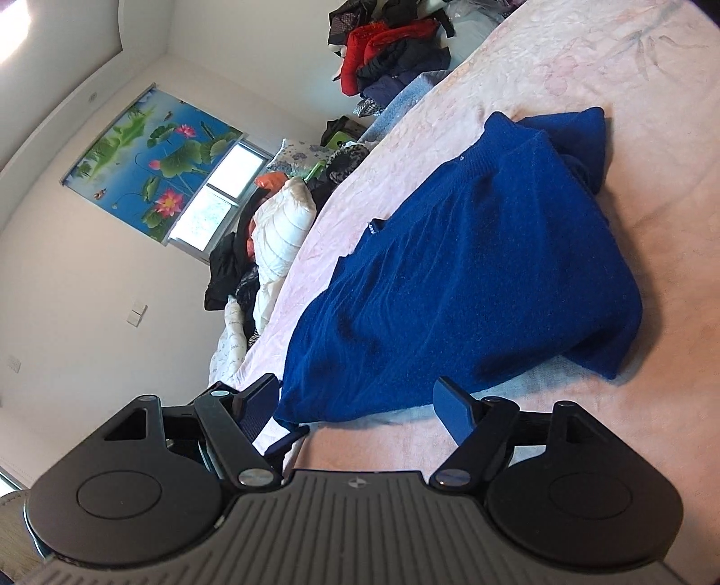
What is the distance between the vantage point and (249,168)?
8.314 feet

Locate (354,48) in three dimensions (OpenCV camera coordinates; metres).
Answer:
(-0.011, -1.317, 1.388)

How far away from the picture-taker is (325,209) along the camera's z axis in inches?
35.18

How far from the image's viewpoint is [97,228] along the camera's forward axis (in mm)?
1851

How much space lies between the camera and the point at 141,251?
2008mm

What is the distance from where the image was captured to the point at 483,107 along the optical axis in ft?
1.154

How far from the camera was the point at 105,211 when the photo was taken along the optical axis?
1894 millimetres

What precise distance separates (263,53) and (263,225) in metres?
2.200

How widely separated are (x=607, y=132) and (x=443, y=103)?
0.415 metres

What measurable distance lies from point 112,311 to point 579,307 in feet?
8.086

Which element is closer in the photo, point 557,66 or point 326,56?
point 557,66

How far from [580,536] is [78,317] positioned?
8.393ft

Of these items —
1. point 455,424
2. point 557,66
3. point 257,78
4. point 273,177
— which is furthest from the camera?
point 257,78

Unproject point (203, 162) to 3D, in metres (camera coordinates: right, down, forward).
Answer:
(-1.216, -1.109, 2.319)

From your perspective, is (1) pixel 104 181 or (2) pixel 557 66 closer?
(2) pixel 557 66

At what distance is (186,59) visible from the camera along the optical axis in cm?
231.5

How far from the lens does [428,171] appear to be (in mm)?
409
